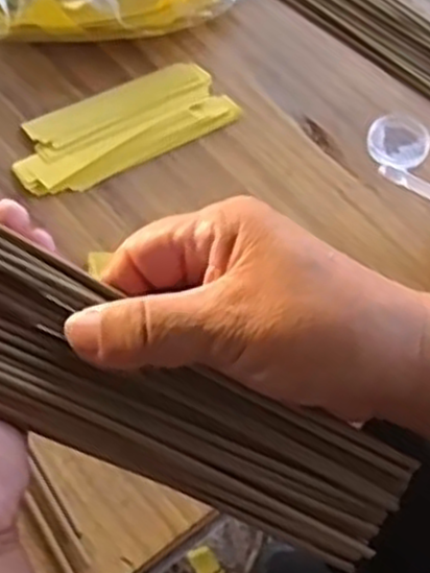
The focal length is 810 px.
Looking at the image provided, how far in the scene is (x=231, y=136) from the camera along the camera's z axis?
498mm

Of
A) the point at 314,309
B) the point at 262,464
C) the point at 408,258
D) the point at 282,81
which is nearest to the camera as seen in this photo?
the point at 314,309

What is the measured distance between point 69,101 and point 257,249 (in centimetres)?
28.7

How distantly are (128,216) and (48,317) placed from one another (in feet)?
0.642

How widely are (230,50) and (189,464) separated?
34.5 centimetres

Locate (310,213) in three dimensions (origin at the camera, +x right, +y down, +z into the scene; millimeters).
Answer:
(55, -42, 471)

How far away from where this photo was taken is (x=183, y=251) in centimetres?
27.3

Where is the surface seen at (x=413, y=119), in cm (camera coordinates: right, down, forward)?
(12.4, -10.4, 50.6)

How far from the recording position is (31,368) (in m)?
0.268

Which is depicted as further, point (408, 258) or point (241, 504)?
point (408, 258)

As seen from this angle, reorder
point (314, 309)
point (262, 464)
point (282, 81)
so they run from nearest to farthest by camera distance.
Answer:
point (314, 309) < point (262, 464) < point (282, 81)

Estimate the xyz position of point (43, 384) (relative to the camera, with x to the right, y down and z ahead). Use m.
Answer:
(-0.057, 0.032, 0.267)

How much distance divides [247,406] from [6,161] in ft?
0.878

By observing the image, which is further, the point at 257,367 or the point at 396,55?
the point at 396,55

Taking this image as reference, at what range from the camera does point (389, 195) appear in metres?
0.480

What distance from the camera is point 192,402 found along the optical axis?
0.275m

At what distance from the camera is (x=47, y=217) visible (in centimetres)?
45.7

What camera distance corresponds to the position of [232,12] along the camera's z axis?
0.557m

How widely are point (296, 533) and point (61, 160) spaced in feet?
0.918

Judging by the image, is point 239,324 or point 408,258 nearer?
point 239,324

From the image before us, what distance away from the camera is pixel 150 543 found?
366 millimetres

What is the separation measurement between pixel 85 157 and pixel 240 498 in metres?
0.267

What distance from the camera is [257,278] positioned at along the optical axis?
256 millimetres
